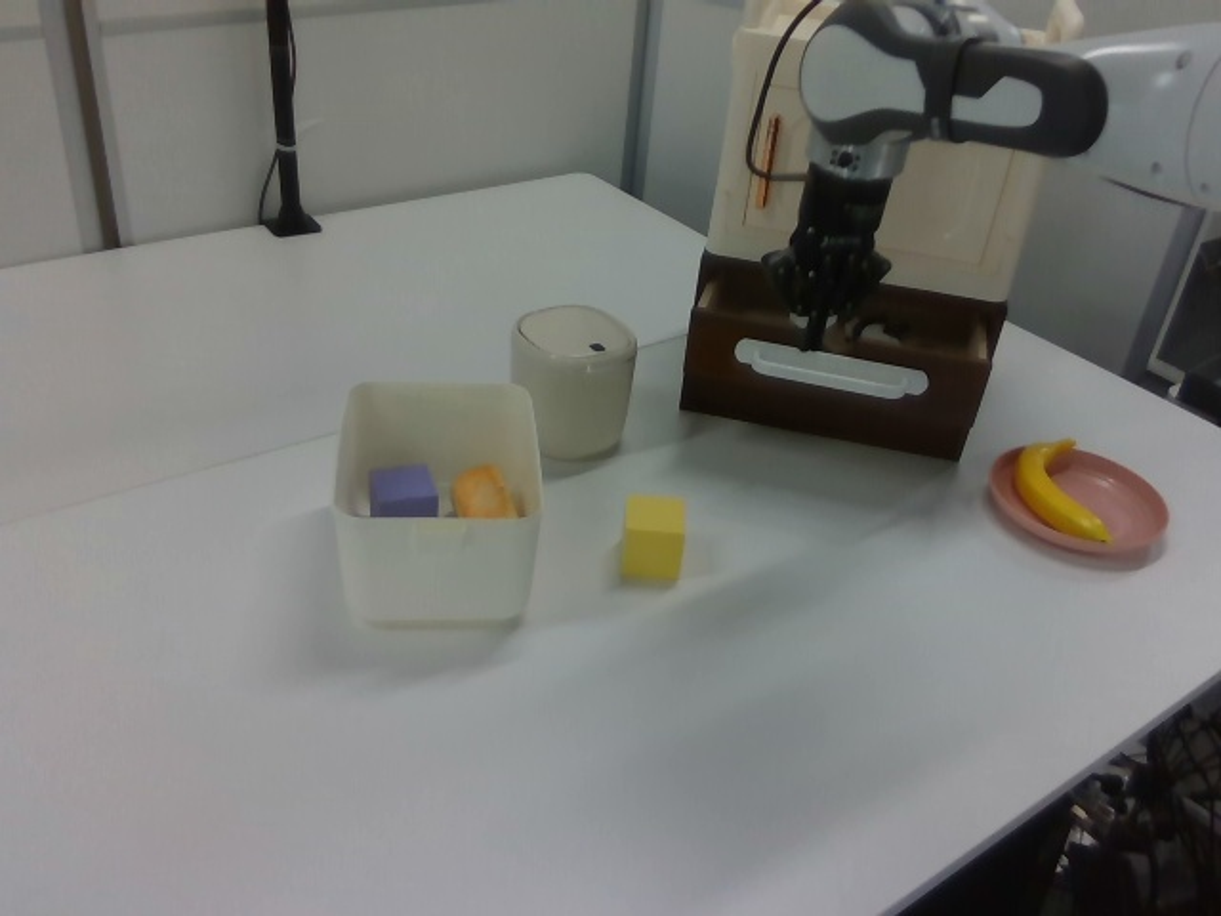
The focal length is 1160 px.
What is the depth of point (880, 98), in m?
0.813
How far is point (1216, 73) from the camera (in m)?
0.659
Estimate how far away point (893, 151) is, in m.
0.977
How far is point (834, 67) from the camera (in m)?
0.833
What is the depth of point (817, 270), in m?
1.053
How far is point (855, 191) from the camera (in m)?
0.997
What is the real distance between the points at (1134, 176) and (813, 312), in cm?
39.1
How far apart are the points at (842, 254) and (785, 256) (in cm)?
5.5
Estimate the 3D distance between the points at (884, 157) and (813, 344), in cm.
20.1
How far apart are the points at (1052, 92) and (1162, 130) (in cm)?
6.9
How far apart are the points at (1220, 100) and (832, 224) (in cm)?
39.1
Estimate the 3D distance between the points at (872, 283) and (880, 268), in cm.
1.6
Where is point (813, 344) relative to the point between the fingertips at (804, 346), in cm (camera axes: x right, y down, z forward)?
0.8, -0.1, -0.7
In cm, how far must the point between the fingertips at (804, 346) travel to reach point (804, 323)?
3.2
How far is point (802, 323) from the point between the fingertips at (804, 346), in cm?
3.3
